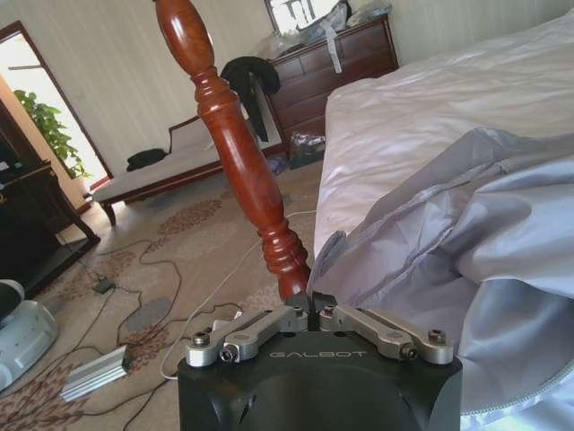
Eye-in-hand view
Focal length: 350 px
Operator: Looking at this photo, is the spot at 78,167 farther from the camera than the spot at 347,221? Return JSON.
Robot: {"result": true}
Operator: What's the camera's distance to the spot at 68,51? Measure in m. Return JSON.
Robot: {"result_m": 3.64}
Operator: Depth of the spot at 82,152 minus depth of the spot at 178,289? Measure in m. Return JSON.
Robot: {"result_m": 3.36}
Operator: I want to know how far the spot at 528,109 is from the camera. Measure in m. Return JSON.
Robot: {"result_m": 0.64}
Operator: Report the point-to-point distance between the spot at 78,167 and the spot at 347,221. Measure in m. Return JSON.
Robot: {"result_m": 5.90}
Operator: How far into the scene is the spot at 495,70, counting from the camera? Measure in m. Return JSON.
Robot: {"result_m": 0.98}
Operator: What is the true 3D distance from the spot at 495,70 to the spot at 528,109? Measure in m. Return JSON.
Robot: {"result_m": 0.43}
